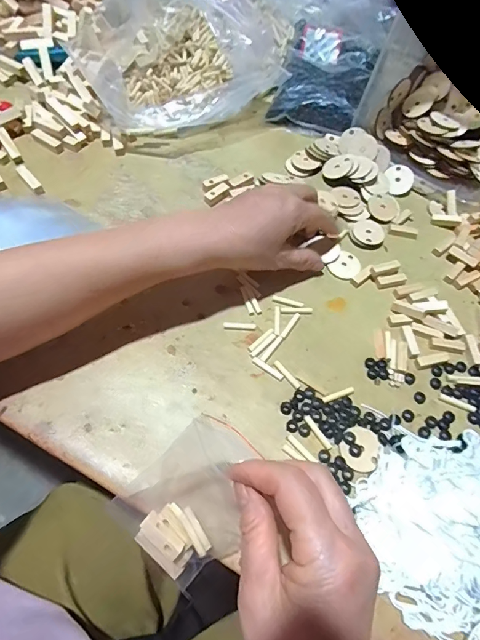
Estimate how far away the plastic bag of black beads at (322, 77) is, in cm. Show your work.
Opposite edges: (340, 30), (305, 130)
True size ≈ 13.8 cm
Size in the image = √((340 - 305)² + (130 - 30)²) = 106 px
Focal length ≈ 400 px
Depth = focal length × true size / size in the image = 400 × 13.8 / 106 = 52.1 cm
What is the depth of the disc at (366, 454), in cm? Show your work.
Opposite edges: (359, 426), (359, 473)
True size ≈ 3.7 cm
Size in the image = 473 - 426 = 47 px
Depth = focal length × true size / size in the image = 400 × 3.7 / 47 = 31.5 cm
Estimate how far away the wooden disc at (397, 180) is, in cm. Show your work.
Opposite edges: (399, 164), (399, 196)
True size ≈ 3.8 cm
Size in the image = 196 - 164 = 32 px
Depth = focal length × true size / size in the image = 400 × 3.8 / 32 = 47.5 cm
